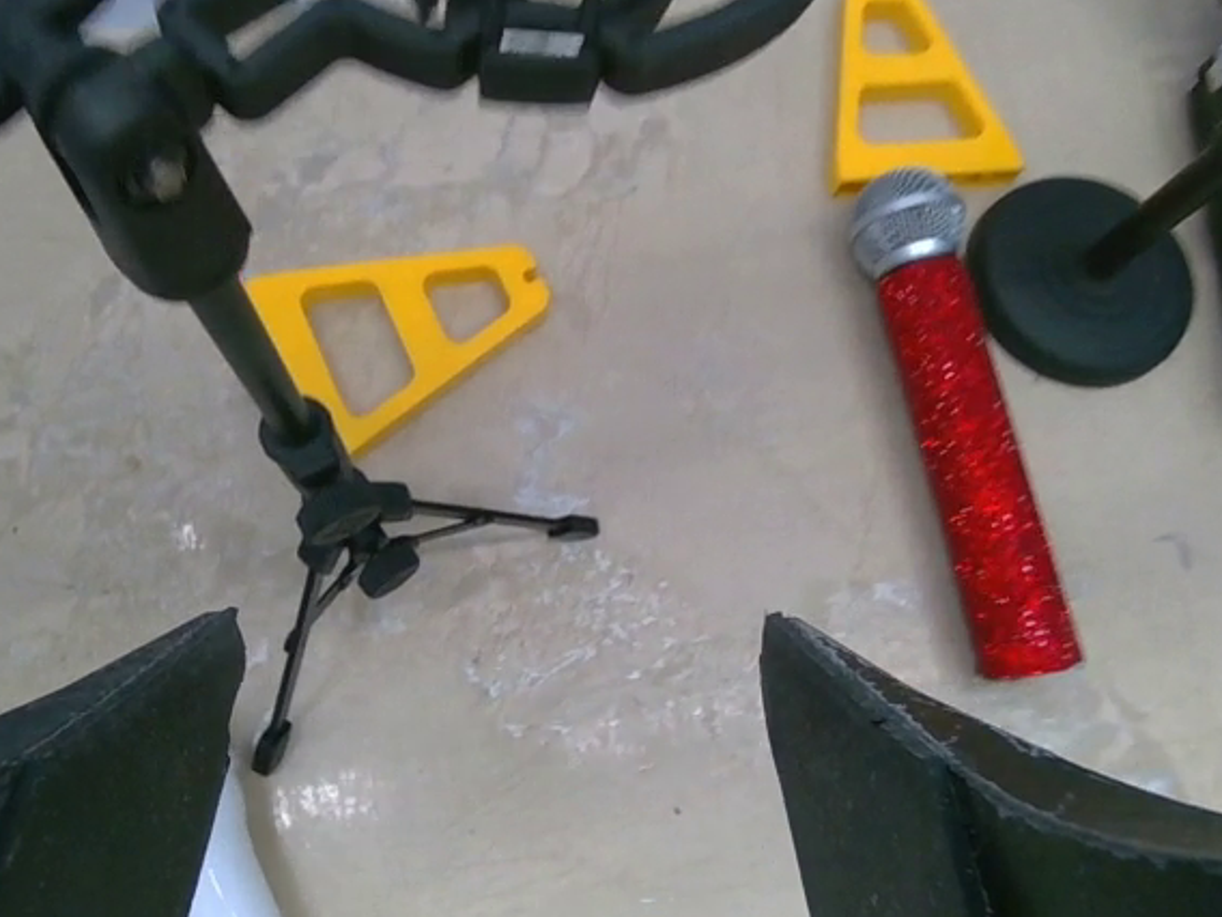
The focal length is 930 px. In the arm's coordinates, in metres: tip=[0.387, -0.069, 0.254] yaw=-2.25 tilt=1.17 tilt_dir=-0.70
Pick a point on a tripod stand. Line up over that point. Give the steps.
Tripod stand: at (121, 108)
Going straight down, the gripper lands at: (501, 736)
Offset right in the picture ≈ -0.050 m
Offset up in the picture ≈ 0.059 m
Picture right, in the arm's axes = (cos(yaw), sin(yaw)) = (cos(-2.25), sin(-2.25)) = (-0.628, -0.778)
Picture up, in the arm's axes = (-sin(yaw), cos(yaw)) = (0.778, -0.628)
Move = offset right * picture right + offset up * picture up = -0.050 * (-0.628, -0.778) + 0.059 * (0.778, -0.628) = (0.077, 0.002) m
Goal = tip + move = (0.387, -0.069) + (0.077, 0.002) = (0.464, -0.067) m
Distance to move = sqrt(0.077^2 + 0.002^2) = 0.077 m
Already lined up (within 0.02 m)? 0.077 >= 0.02, so no
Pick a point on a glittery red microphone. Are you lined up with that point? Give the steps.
Glittery red microphone: at (913, 212)
Going straight down, the gripper lands at: (501, 736)
Offset right in the picture ≈ 0.178 m
Offset up in the picture ≈ 0.219 m
Picture right, in the arm's axes = (cos(yaw), sin(yaw)) = (cos(-2.25), sin(-2.25)) = (-0.628, -0.778)
Picture up, in the arm's axes = (-sin(yaw), cos(yaw)) = (0.778, -0.628)
Move = offset right * picture right + offset up * picture up = 0.178 * (-0.628, -0.778) + 0.219 * (0.778, -0.628) = (0.059, -0.276) m
Goal = tip + move = (0.387, -0.069) + (0.059, -0.276) = (0.446, -0.345) m
Distance to move = sqrt(0.059^2 + (-0.276)^2) = 0.282 m
Lined up (within 0.02 m)? 0.282 >= 0.02, so no
